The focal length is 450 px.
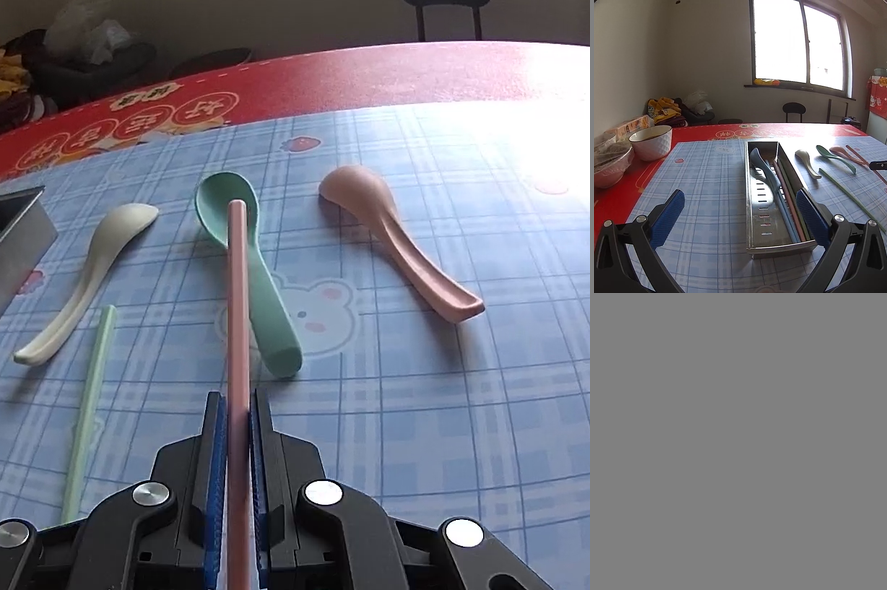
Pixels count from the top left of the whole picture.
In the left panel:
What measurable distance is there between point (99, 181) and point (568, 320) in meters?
0.359

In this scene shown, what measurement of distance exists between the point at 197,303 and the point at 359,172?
11.6cm

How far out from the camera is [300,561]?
0.067 m

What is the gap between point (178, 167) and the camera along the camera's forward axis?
1.102 feet

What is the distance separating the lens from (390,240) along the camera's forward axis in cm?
22.1

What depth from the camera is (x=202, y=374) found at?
0.192 meters

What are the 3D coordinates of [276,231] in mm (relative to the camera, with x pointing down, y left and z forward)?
(-36, 10, 255)

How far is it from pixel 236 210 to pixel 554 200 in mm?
193

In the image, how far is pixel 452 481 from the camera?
14.0 cm

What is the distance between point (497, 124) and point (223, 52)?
1022mm

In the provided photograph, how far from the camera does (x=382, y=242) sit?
0.738 ft

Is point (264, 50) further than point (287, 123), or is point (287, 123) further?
point (264, 50)

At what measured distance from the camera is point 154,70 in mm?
1149

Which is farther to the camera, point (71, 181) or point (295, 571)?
point (71, 181)

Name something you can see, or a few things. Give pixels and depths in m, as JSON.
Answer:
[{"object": "green spoon", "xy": [270, 305], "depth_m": 0.189}, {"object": "pink spoon", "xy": [396, 241], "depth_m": 0.221}, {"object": "pink chopstick", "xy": [237, 292], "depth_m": 0.151}, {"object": "green chopstick", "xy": [89, 414], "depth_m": 0.176}, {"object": "beige spoon", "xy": [92, 284], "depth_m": 0.241}]

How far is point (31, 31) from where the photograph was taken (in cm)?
94.1

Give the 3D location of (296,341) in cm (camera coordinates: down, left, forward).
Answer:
(1.9, -0.1, 18.1)

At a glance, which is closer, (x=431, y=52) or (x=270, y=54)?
(x=431, y=52)
